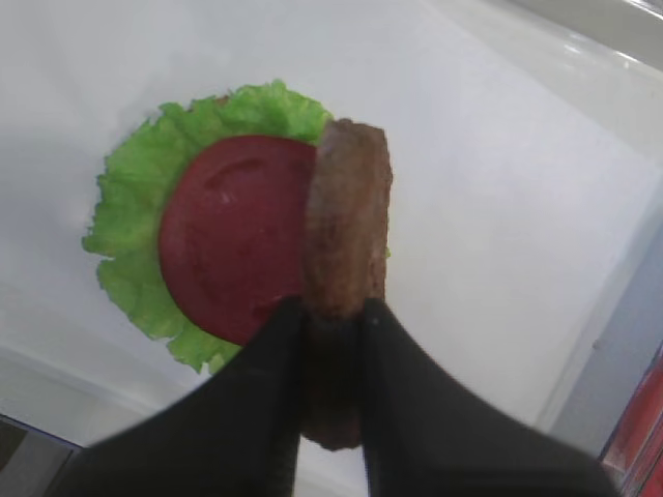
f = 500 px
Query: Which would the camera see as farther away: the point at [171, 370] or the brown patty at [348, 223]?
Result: The point at [171, 370]
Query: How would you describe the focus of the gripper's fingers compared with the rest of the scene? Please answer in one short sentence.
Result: The dark gripper fingers in the foreground are blurred, while the scene behind them is somewhat clearer.
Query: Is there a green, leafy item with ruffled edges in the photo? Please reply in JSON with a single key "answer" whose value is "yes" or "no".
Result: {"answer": "yes"}
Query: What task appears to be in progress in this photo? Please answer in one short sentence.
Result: The gripper appears to be assembling a burger from toy or real ingredients.
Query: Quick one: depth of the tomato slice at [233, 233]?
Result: About 194 mm
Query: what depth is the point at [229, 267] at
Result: About 196 mm
